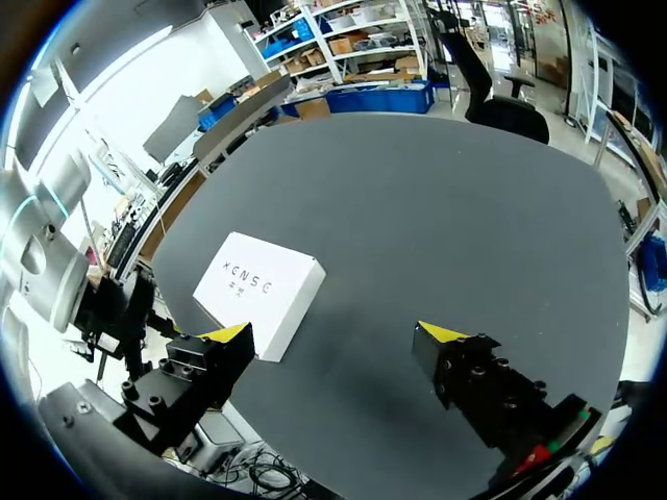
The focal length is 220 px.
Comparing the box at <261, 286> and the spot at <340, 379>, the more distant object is the box at <261, 286>.
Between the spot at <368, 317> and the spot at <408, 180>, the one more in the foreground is the spot at <368, 317>.
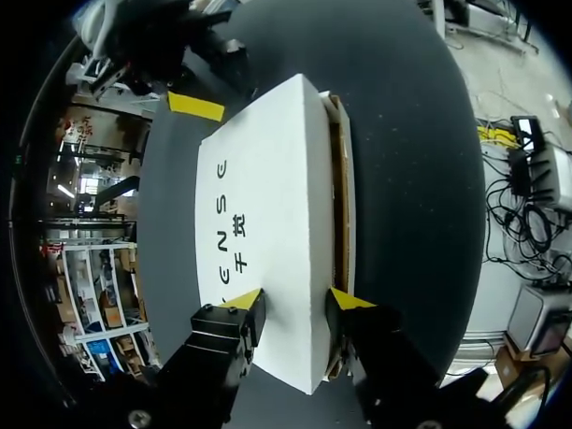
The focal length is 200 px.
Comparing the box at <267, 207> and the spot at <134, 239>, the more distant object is the spot at <134, 239>.
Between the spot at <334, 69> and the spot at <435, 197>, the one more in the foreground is the spot at <435, 197>.
